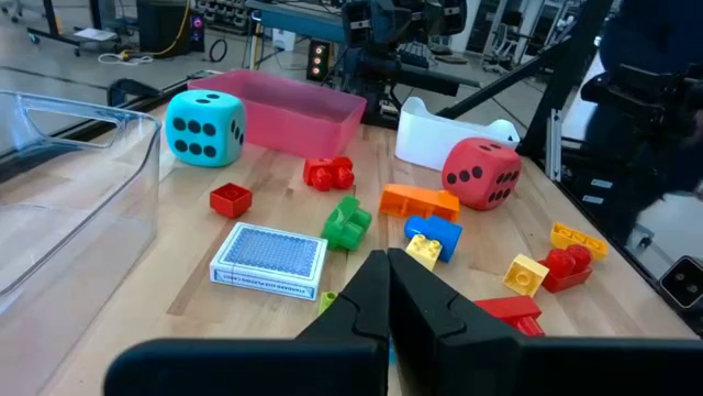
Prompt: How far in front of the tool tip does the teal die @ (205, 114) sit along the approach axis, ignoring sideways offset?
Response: Approximately 34.5 cm.

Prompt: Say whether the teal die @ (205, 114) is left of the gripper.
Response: Yes

